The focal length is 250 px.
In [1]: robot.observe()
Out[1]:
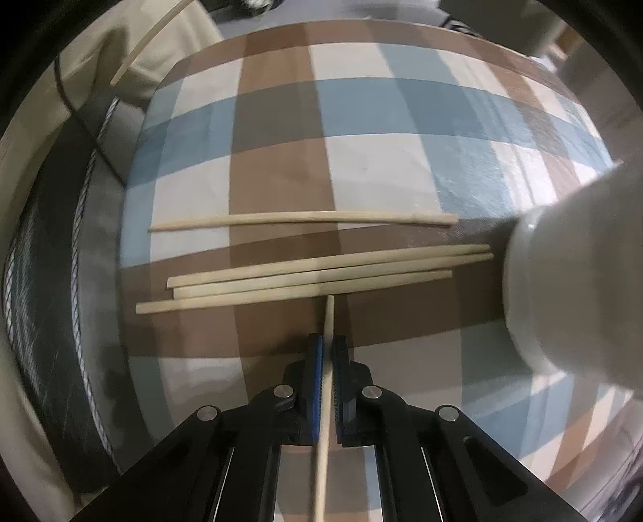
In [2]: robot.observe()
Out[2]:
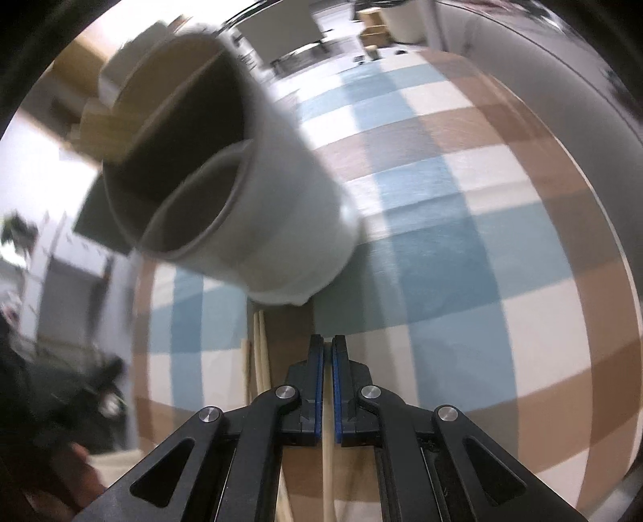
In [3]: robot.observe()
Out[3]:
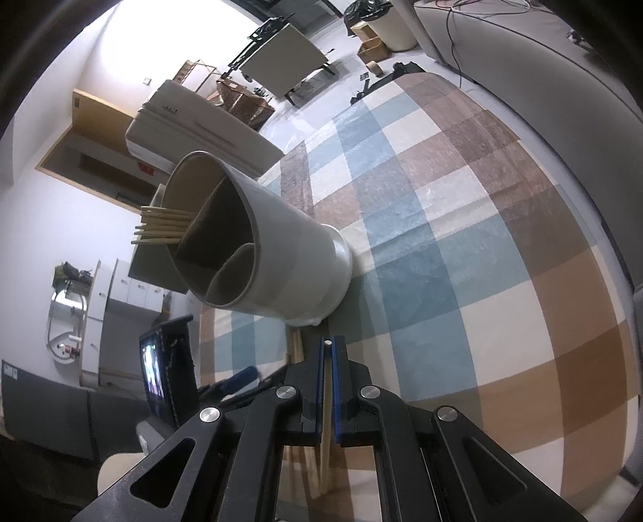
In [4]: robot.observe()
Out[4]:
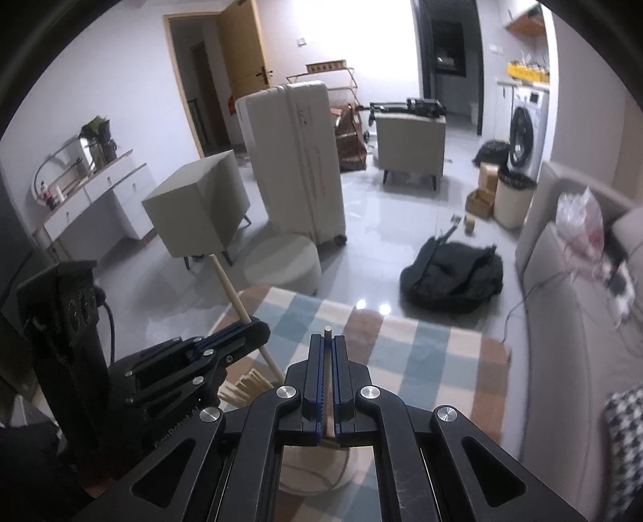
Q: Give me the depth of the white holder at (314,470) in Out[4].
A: Approximately 8 in.
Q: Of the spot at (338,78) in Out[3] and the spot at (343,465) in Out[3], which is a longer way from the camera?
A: Looks like the spot at (338,78) in Out[3].
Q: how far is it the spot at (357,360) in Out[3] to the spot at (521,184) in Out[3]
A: Roughly 9 in in a straight line.
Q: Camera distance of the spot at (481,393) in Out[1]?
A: Around 5 in.
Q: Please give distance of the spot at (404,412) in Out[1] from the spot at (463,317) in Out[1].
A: That's roughly 3 in.
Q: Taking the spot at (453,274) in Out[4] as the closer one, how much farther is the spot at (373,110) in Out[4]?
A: Just about 19 in.
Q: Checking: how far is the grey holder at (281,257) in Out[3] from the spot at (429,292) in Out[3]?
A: Around 5 in.
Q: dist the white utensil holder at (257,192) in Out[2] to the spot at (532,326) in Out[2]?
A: Estimated: 7 in.
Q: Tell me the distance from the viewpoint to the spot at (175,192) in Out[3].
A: I'd estimate 7 in.
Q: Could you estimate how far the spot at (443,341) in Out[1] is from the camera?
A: That's 5 in.
